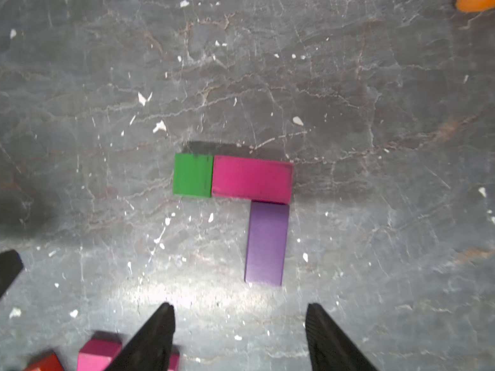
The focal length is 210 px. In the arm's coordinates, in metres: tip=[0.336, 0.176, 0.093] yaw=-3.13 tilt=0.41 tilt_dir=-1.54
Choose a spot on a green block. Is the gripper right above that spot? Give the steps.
Green block: at (192, 165)
Spot straight below the gripper: (245, 256)
Error right in the picture ≈ -0.040 m
Error up in the picture ≈ 0.064 m
Picture right, in the arm's axes = (cos(yaw), sin(yaw)) = (cos(-3.13), sin(-3.13)) = (-1.000, -0.012)
Picture up, in the arm's axes = (-sin(yaw), cos(yaw)) = (0.012, -1.000)
Move = error right × picture right + error up × picture up = -0.040 × (-1.000, -0.012) + 0.064 × (0.012, -1.000) = (0.041, -0.064) m
Goal = tip + move = (0.336, 0.176) + (0.041, -0.064) = (0.377, 0.112) m
Distance to move = √(0.041² + (-0.064)²) = 0.076 m
Lined up (within 0.02 m)? 0.076 ≥ 0.02, so no
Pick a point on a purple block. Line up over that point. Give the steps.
Purple block: at (268, 226)
Spot straight below the gripper: (245, 256)
Error right in the picture ≈ 0.016 m
Error up in the picture ≈ 0.022 m
Picture right, in the arm's axes = (cos(yaw), sin(yaw)) = (cos(-3.13), sin(-3.13)) = (-1.000, -0.012)
Picture up, in the arm's axes = (-sin(yaw), cos(yaw)) = (0.012, -1.000)
Move = error right × picture right + error up × picture up = 0.016 × (-1.000, -0.012) + 0.022 × (0.012, -1.000) = (-0.016, -0.022) m
Goal = tip + move = (0.336, 0.176) + (-0.016, -0.022) = (0.320, 0.154) m
Distance to move = √((-0.016)² + (-0.022)²) = 0.027 m
Lined up already (within 0.02 m)? 0.027 ≥ 0.02, so no
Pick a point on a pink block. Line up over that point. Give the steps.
Pink block: at (257, 180)
Spot straight below the gripper: (245, 256)
Error right in the picture ≈ 0.009 m
Error up in the picture ≈ 0.055 m
Picture right, in the arm's axes = (cos(yaw), sin(yaw)) = (cos(-3.13), sin(-3.13)) = (-1.000, -0.012)
Picture up, in the arm's axes = (-sin(yaw), cos(yaw)) = (0.012, -1.000)
Move = error right × picture right + error up × picture up = 0.009 × (-1.000, -0.012) + 0.055 × (0.012, -1.000) = (-0.008, -0.055) m
Goal = tip + move = (0.336, 0.176) + (-0.008, -0.055) = (0.328, 0.121) m
Distance to move = √((-0.008)² + (-0.055)²) = 0.056 m
Lined up already (within 0.02 m)? 0.056 ≥ 0.02, so no
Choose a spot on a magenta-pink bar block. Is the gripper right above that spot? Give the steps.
Magenta-pink bar block: at (177, 357)
Spot straight below the gripper: (245, 256)
Error right in the picture ≈ -0.059 m
Error up in the picture ≈ -0.088 m
Picture right, in the arm's axes = (cos(yaw), sin(yaw)) = (cos(-3.13), sin(-3.13)) = (-1.000, -0.012)
Picture up, in the arm's axes = (-sin(yaw), cos(yaw)) = (0.012, -1.000)
Move = error right × picture right + error up × picture up = -0.059 × (-1.000, -0.012) + (-0.088) × (0.012, -1.000) = (0.058, 0.089) m
Goal = tip + move = (0.336, 0.176) + (0.058, 0.089) = (0.394, 0.265) m
Distance to move = √(0.058² + 0.089²) = 0.106 m
Lined up (within 0.02 m)? 0.106 ≥ 0.02, so no
